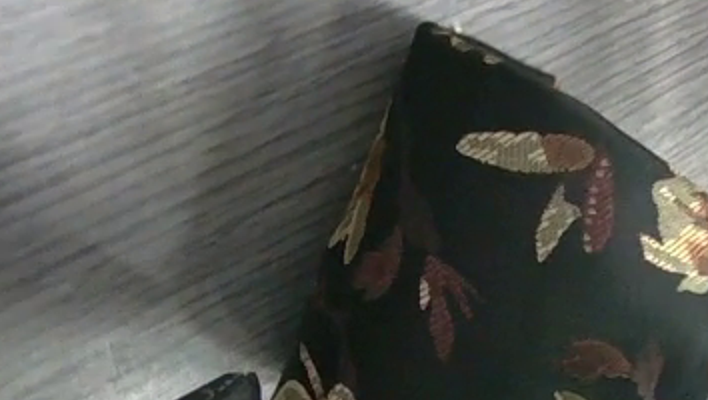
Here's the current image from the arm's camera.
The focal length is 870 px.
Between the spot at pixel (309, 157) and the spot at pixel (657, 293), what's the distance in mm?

67 millimeters.

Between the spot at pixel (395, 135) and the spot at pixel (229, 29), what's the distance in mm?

30 millimeters.

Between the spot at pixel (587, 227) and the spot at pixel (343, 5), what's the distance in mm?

58 millimeters.

